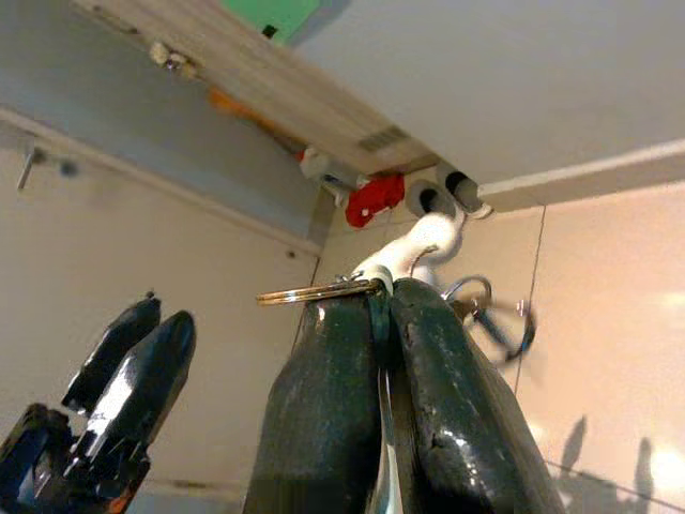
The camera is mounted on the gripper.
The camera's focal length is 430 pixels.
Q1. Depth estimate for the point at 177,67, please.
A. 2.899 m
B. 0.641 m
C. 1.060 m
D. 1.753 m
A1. C

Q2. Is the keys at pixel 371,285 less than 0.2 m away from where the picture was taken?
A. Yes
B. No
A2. A

